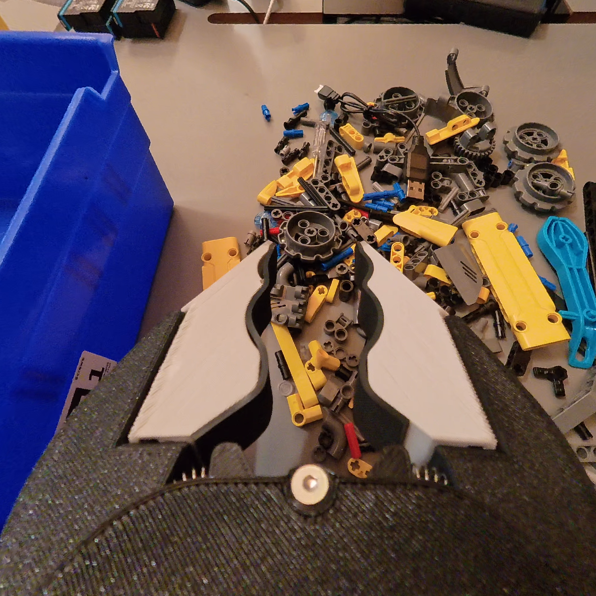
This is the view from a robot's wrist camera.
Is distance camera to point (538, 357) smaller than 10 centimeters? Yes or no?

No.

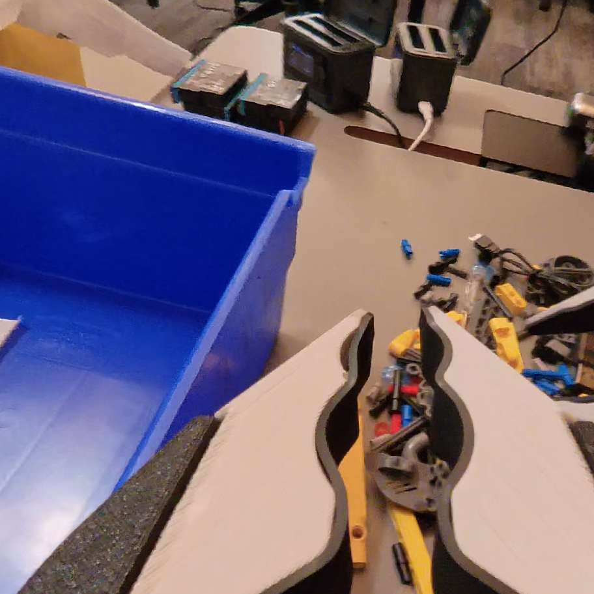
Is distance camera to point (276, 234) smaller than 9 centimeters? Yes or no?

No.

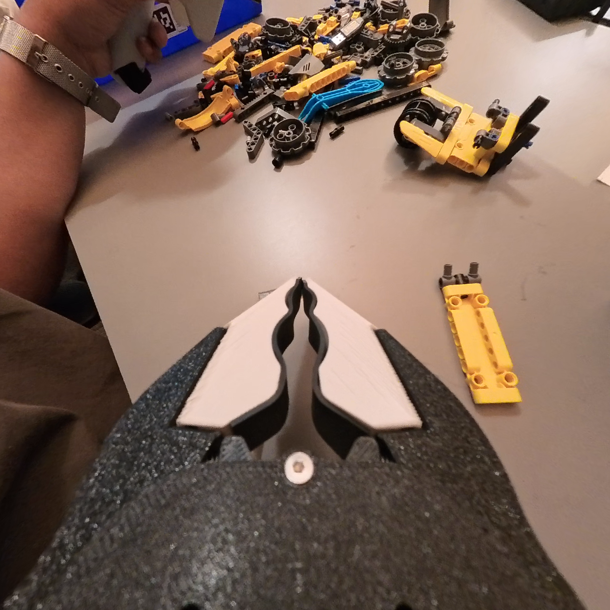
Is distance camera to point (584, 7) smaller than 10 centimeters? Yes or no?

No.

